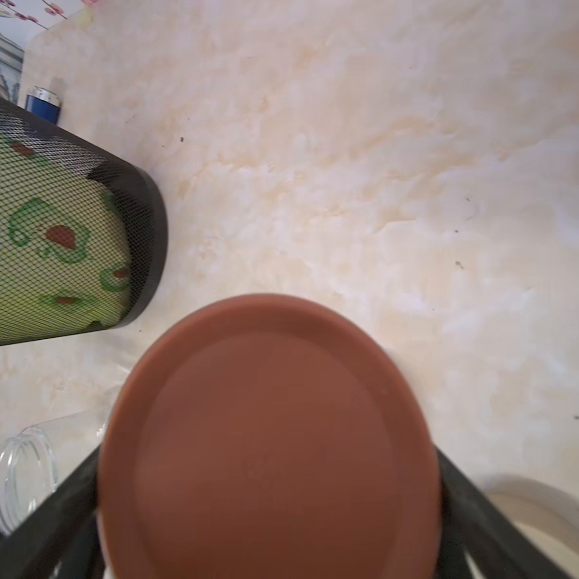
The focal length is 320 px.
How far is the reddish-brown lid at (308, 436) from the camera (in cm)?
7.4
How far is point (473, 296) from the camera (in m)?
0.197
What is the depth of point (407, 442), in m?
0.074
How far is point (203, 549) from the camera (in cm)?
7.2
